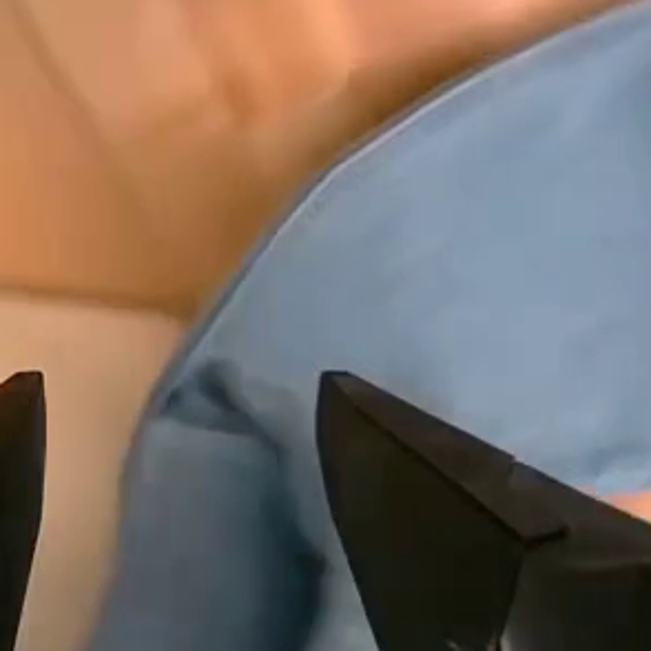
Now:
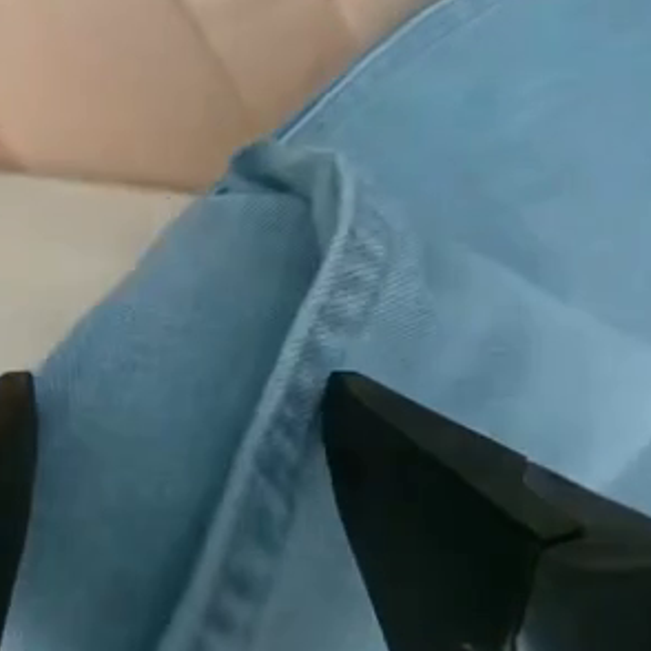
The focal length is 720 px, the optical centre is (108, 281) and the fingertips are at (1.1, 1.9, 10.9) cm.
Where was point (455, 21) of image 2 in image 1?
[379, 163]
